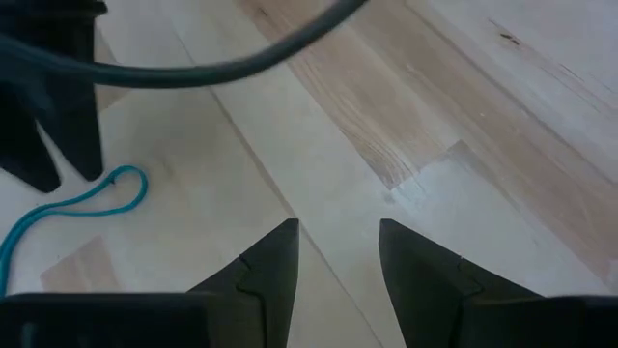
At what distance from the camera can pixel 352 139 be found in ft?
0.538

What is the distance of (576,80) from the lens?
15.4 cm

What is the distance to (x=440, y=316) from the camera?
0.219ft

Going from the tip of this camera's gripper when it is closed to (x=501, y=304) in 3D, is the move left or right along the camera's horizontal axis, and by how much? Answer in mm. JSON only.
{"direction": "right", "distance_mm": 19}

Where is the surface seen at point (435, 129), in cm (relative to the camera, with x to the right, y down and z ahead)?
(6.3, -2.4, 15.9)

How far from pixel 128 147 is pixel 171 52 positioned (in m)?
0.068

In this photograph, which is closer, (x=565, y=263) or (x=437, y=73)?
(x=565, y=263)

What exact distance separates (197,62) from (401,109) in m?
0.128

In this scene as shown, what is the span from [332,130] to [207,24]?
116 millimetres

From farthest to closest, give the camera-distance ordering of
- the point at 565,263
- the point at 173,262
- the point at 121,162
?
the point at 121,162 > the point at 173,262 > the point at 565,263

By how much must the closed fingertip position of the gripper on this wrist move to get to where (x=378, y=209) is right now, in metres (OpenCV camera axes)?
(0.022, -0.003, 0.042)

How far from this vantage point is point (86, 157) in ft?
0.475

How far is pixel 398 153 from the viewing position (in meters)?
0.158

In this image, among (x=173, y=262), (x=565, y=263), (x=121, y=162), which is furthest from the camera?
(x=121, y=162)

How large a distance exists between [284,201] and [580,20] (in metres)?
0.181

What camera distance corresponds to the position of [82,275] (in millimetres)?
165

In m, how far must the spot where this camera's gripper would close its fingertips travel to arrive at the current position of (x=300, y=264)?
0.049

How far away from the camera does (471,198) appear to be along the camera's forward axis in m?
0.145

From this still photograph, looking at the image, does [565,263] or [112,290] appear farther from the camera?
[112,290]

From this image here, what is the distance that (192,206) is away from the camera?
0.167 meters

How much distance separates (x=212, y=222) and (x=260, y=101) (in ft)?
0.237

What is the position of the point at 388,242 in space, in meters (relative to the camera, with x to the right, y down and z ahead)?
(0.023, 0.020, 0.095)

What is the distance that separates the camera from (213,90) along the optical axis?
188 mm

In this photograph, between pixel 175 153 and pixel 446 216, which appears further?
pixel 175 153

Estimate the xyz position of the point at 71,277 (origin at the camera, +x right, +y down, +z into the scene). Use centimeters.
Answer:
(-12.8, 5.4, 16.6)

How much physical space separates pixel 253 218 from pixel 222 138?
0.166 feet

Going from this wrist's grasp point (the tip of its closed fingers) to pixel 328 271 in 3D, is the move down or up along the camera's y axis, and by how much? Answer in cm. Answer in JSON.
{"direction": "down", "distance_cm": 2.5}
